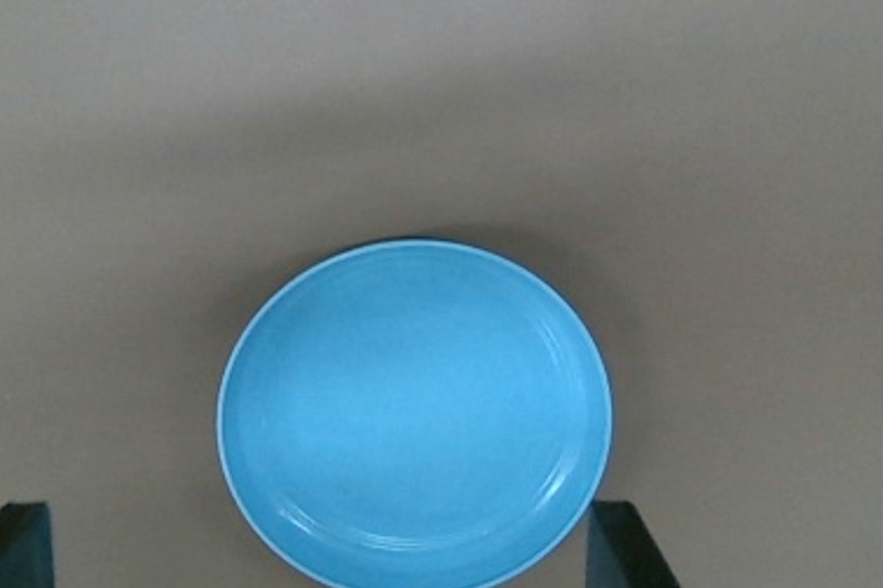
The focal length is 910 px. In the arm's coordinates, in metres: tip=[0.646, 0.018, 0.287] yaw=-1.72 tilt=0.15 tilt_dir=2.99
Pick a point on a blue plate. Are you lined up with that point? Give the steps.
Blue plate: pixel (415, 404)
Spot straight below the gripper: (358, 163)
Gap right in the image ≈ 0.027 m
Gap up in the image ≈ -0.126 m
Image right, in the arm's axes = (cos(yaw), sin(yaw)) = (cos(-1.72), sin(-1.72)) = (-0.149, -0.989)
Image up, in the arm's axes = (-sin(yaw), cos(yaw)) = (0.989, -0.149)
Move = gap right × image right + gap up × image up = 0.027 × (-0.149, -0.989) + (-0.126) × (0.989, -0.149) = (-0.129, -0.008) m
Target = tip + move = (0.646, 0.018) + (-0.129, -0.008) = (0.517, 0.010) m
Length of the move = √((-0.129)² + (-0.008)²) = 0.129 m
Lined up (within 0.02 m)? 0.129 ≥ 0.02, so no
